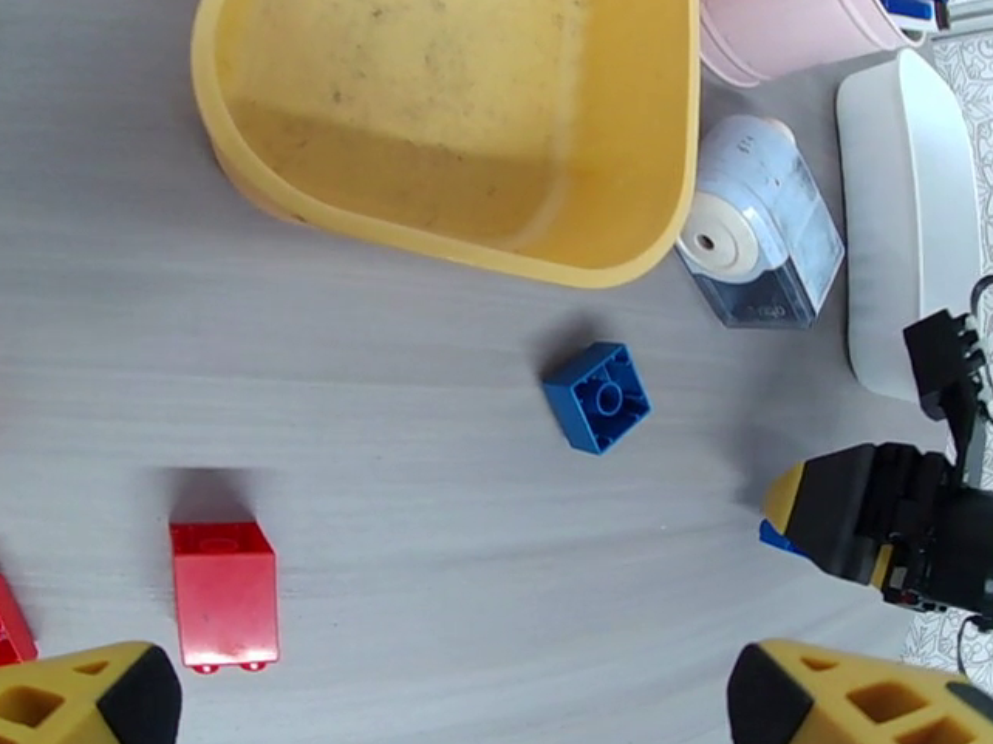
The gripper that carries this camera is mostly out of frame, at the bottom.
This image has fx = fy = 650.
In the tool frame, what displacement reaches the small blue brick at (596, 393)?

Right by 6.1 centimetres; down by 3.1 centimetres; forward by 16.0 centimetres.

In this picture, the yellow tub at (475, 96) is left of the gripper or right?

Right.

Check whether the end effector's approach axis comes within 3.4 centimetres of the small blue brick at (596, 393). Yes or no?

No.

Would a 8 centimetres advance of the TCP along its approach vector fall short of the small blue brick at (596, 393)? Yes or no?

Yes.

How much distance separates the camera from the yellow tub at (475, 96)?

23.2 centimetres.

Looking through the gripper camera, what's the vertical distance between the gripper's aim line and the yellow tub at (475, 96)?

Up by 7.7 centimetres.

